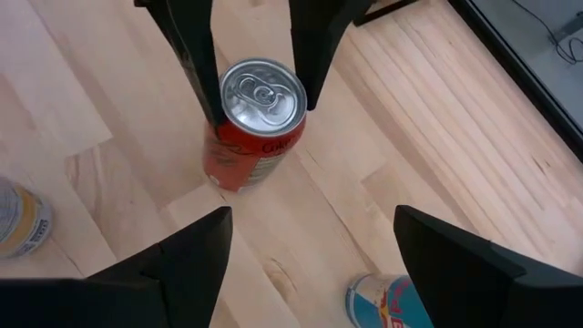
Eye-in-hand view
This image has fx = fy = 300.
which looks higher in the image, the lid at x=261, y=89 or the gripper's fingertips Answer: The lid at x=261, y=89.
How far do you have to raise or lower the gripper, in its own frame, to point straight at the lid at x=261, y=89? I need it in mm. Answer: Up: 36 millimetres.
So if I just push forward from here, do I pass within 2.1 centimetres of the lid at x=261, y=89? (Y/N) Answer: N.
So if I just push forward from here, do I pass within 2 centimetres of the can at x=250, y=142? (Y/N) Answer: N.
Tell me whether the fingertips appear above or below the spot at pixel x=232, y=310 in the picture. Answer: Above.
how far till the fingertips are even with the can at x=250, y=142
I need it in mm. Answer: Approximately 73 millimetres.
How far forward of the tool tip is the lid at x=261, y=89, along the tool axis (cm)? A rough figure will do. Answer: Approximately 9 centimetres.
